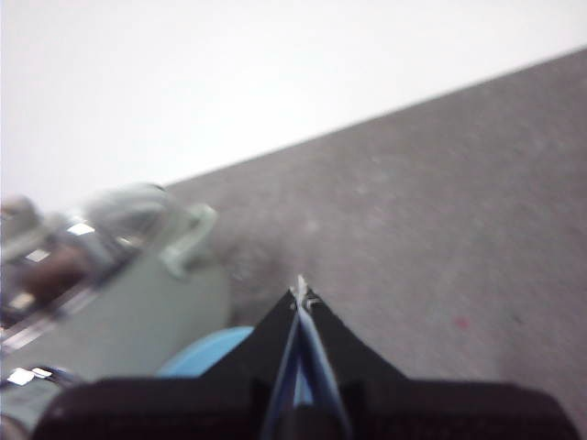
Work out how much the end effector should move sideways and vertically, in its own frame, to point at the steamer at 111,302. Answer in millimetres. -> It's 130 millimetres to the left and 85 millimetres down in the gripper's frame.
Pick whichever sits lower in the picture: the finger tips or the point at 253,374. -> The point at 253,374 is lower in the picture.
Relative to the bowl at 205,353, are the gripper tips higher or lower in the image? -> In the image, the gripper tips appear higher than the bowl at 205,353.
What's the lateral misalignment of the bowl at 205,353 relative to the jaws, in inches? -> Maybe 2.8 inches to the left.
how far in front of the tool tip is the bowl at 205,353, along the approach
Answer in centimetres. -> Approx. 14.4 centimetres.
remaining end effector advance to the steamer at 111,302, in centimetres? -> About 13.1 centimetres.
